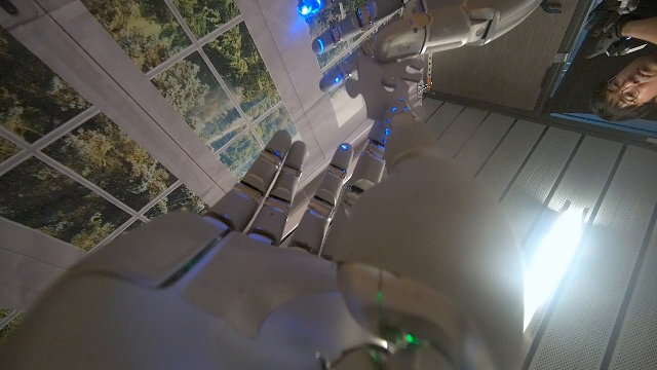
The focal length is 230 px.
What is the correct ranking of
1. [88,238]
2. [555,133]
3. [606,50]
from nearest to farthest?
[88,238] < [606,50] < [555,133]

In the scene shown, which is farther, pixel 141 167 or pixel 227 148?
pixel 227 148

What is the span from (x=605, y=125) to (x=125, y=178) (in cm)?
246.5

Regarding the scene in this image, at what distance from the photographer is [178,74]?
1.571ft

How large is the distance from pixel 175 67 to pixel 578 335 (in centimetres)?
172.8

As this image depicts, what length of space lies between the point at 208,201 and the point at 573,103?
7.484ft

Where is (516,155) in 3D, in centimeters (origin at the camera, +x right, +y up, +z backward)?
(131.7, 24.8, -164.3)

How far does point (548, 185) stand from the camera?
4.771 feet

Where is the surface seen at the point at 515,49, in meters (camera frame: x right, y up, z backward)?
(1.251, 0.905, -1.570)

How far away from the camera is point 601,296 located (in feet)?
3.519

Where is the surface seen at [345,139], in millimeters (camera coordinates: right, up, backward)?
(48, 190, -875)

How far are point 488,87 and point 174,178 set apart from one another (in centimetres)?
222.3

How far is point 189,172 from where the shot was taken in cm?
57.5

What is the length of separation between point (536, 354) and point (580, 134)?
4.655 ft

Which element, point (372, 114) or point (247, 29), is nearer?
point (372, 114)

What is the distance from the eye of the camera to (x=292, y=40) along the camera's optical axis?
1.960 ft

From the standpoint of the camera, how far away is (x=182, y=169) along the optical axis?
0.562 meters

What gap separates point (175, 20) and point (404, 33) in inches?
20.05

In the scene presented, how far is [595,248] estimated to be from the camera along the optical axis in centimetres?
118.7

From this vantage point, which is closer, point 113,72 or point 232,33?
point 113,72

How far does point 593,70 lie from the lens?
1.424 metres

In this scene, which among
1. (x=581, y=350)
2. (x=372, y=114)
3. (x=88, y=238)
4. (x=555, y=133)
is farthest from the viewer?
(x=555, y=133)

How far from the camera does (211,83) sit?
525 millimetres
